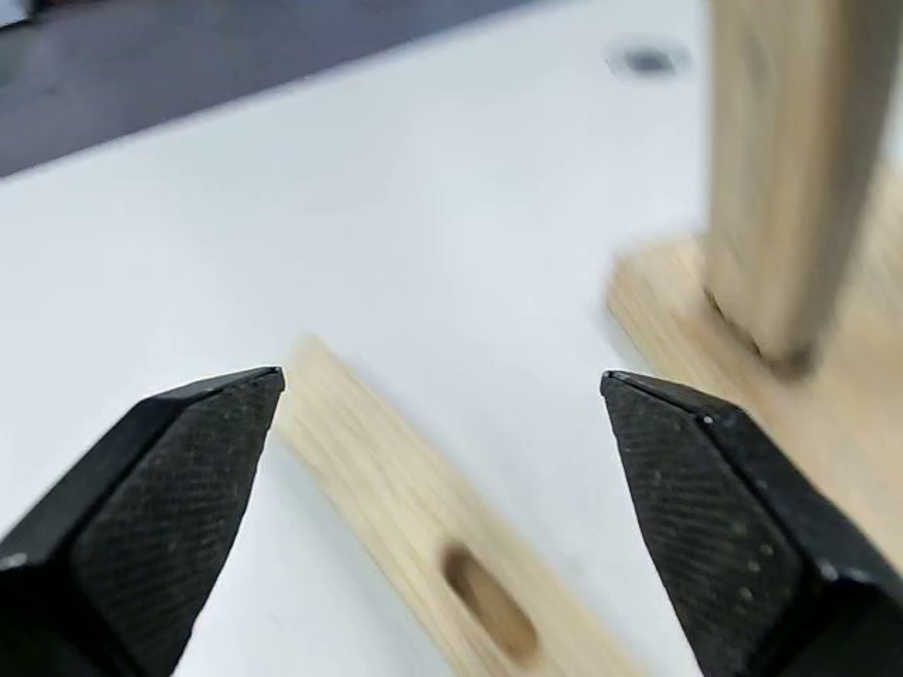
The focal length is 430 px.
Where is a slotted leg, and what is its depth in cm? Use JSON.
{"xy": [423, 550], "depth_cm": 14.1}
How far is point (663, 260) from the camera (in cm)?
19.7
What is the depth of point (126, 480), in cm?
5.4
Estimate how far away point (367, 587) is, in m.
0.152
